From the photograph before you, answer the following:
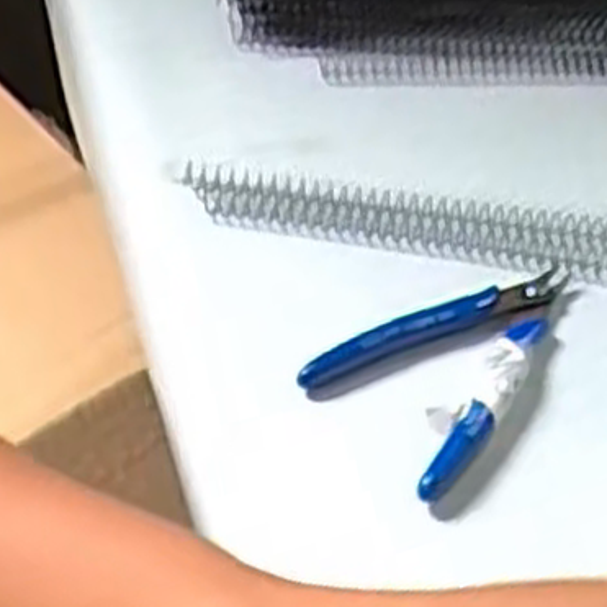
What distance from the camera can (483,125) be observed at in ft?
1.889

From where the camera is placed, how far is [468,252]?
52.2cm

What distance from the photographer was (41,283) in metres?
0.684

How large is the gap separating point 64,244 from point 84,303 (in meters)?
0.040

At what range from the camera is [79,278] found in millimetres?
678

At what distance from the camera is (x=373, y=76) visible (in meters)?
0.598

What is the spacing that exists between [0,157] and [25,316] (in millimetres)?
109

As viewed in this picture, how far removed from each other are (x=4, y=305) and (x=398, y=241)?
0.257 metres

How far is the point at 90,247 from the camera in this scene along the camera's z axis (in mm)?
684

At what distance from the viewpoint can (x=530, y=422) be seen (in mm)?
457

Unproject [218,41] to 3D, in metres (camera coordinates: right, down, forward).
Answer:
(-0.041, -0.127, 0.598)

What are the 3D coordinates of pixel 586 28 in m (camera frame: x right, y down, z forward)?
(0.146, -0.142, 0.621)

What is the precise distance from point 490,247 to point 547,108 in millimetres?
105

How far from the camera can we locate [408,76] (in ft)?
1.981

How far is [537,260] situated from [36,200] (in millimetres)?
323

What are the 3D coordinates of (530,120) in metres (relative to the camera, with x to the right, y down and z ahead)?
(0.109, -0.088, 0.581)

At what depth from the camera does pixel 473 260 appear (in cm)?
51.5

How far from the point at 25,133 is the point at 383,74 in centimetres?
24.5
